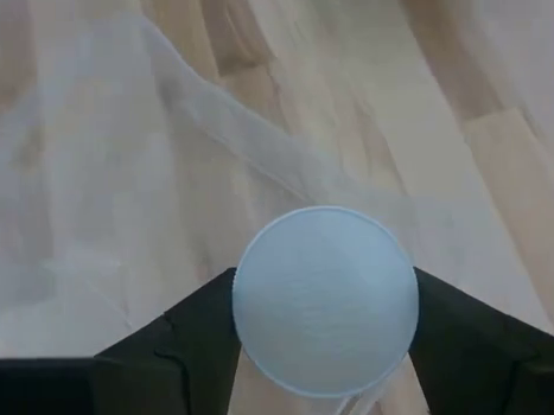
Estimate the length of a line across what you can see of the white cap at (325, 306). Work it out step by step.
True span ≈ 4.4 cm
Edges: (325, 206), (325, 396)
Span in pixels = 396 − 206 = 190 px
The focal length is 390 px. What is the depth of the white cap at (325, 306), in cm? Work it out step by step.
Depth = focal length × true span ÷ span in pixels = 390 × 4.4 ÷ 190 = 9.0 cm
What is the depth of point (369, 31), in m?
0.26
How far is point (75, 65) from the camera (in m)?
0.28
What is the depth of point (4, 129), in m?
0.27
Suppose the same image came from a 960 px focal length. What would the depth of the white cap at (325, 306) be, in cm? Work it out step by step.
Depth = focal length × true span ÷ span in pixels = 960 × 4.4 ÷ 190 = 22.2 cm
